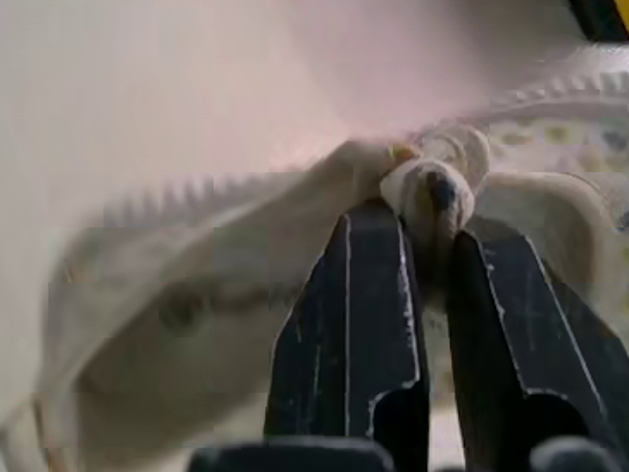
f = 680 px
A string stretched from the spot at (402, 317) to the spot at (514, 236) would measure 2 cm.
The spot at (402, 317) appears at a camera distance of 7 cm.
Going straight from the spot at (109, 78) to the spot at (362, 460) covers 20 cm.
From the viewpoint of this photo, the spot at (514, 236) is 9 cm away.
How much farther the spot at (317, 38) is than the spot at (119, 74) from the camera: 5 cm.
